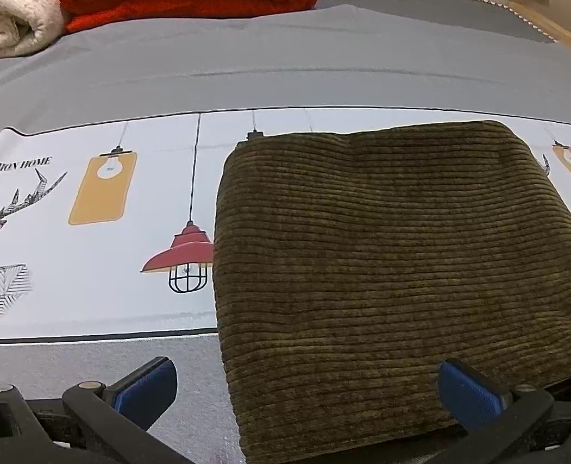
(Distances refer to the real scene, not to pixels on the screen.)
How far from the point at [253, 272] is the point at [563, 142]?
22.1 inches

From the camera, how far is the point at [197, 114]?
19.8 inches

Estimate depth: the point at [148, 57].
25.5 inches

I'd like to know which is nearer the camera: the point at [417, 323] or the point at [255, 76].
The point at [417, 323]

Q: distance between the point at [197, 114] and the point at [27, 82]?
16.0 inches

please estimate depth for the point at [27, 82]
24.0 inches

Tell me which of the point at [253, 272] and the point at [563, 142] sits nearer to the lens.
The point at [253, 272]

